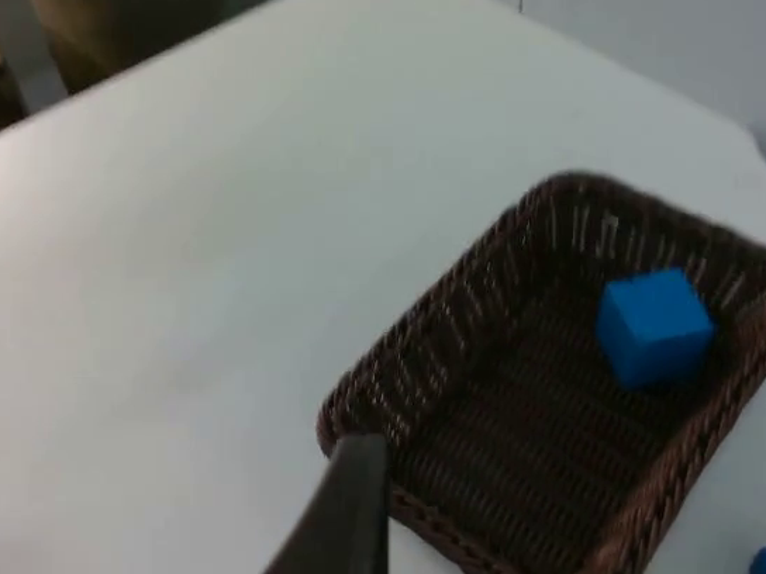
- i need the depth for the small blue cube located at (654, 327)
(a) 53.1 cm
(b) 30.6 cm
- (a) 53.1 cm
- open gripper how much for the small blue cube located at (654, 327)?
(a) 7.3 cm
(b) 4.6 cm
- (a) 7.3 cm
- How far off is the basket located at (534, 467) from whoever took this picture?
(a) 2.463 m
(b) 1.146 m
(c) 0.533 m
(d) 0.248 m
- (c) 0.533 m
